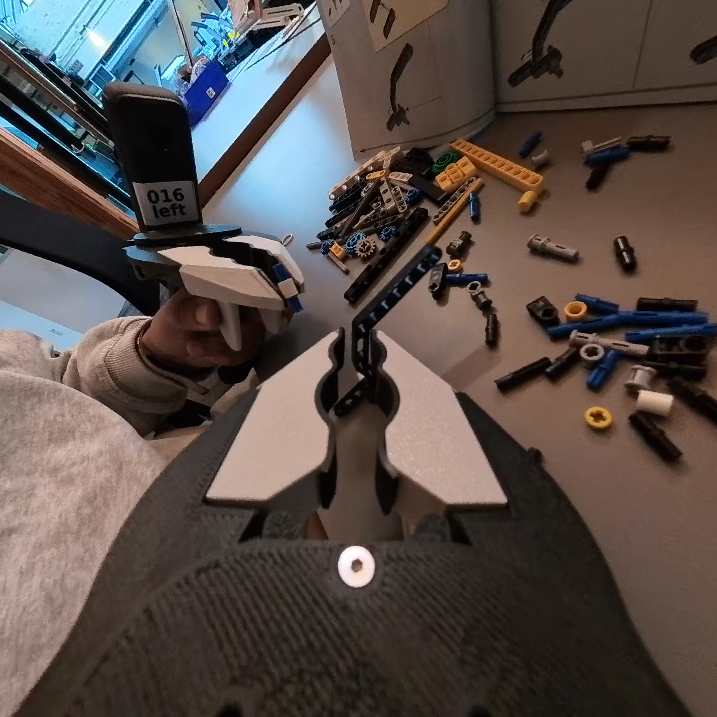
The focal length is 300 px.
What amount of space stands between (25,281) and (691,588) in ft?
16.28

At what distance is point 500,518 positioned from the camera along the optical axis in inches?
2.40

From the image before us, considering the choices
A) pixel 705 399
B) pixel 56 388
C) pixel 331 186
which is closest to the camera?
pixel 705 399

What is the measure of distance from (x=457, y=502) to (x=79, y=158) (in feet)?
3.24

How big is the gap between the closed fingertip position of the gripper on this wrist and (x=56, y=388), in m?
0.25

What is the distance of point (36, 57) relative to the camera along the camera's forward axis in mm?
1033

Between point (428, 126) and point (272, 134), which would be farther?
point (272, 134)

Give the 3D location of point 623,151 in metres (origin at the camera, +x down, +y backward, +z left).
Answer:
(-0.105, -0.152, -0.134)

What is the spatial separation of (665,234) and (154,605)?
0.665 feet

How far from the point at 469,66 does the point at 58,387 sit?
382mm

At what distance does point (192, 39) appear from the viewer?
14.048ft

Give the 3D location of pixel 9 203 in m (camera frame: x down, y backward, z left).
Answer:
(-0.481, -0.935, 1.086)

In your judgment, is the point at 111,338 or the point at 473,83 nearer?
the point at 473,83

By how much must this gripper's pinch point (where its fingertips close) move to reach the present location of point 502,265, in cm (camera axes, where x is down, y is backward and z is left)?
(-3.7, -1.5, -8.0)

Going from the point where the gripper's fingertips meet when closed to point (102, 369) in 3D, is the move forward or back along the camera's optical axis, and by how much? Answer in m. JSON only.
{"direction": "forward", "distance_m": 0.112}

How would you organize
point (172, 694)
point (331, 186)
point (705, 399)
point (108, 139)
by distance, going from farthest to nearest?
point (108, 139) → point (331, 186) → point (705, 399) → point (172, 694)

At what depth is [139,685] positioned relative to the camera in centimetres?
3.8

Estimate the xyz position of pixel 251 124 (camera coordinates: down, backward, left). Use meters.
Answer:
(-0.509, -0.653, 0.231)

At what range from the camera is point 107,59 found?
163.19 inches

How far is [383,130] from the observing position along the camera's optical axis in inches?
11.17

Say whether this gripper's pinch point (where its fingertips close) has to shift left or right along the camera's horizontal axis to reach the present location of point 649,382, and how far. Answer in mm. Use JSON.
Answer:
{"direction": "right", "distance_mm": 103}

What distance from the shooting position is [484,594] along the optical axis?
0.153ft

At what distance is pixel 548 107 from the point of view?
0.647ft

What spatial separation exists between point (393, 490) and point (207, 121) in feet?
5.45

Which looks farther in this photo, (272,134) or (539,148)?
(272,134)

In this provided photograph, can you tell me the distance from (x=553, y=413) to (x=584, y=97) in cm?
19.4

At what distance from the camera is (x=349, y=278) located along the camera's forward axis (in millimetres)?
245
